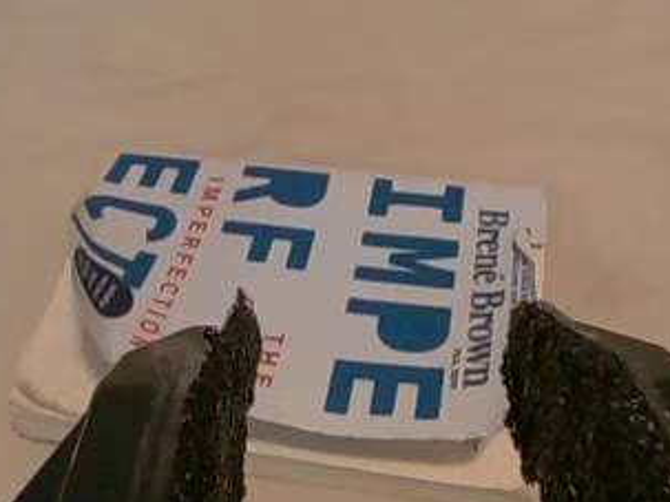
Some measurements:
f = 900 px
Compare the depth of the spot at <503, 235> and the spot at <34, 122>; which is closer to the camera? Reply in plain English.
Of the spot at <503, 235> and the spot at <34, 122>, the lower depth value goes to the spot at <503, 235>.
What distance is the spot at <96, 195> from the camera at? Reply in plain English.
The photo places the spot at <96, 195> at a depth of 0.395 meters.
Distance, the spot at <217, 105> to the spot at <96, 195>? Reply in plain English.
Going straight from the spot at <217, 105> to the spot at <96, 195> covers 0.079 meters.
How much distance lies between the spot at <34, 122> and the spot at <180, 485>, point to point? Reply in plain English.
From the spot at <34, 122> to the spot at <180, 485> it is 0.403 meters.
Depth ordering question: the spot at <180, 485> in front of the spot at <584, 18> relative to the camera? (yes/no)
Yes
Quick check: how far is the spot at <584, 18> from the spot at <85, 341>? Reply in plain English.
Going straight from the spot at <584, 18> to the spot at <85, 341> covers 0.291 meters.
Can you tell how far the spot at <217, 105> is from the camera? Reply in plain English.
The distance from the camera to the spot at <217, 105> is 0.437 meters.
